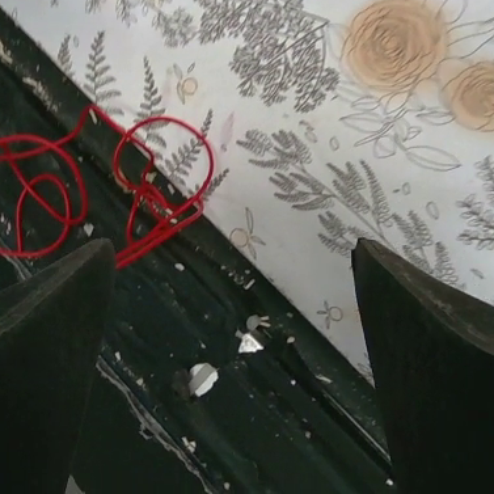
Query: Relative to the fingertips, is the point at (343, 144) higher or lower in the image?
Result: Higher
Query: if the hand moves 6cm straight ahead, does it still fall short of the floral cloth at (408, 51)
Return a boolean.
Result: True
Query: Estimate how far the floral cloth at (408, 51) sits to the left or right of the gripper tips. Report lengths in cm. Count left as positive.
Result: -7.0
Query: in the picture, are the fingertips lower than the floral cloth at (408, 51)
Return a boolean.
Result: True
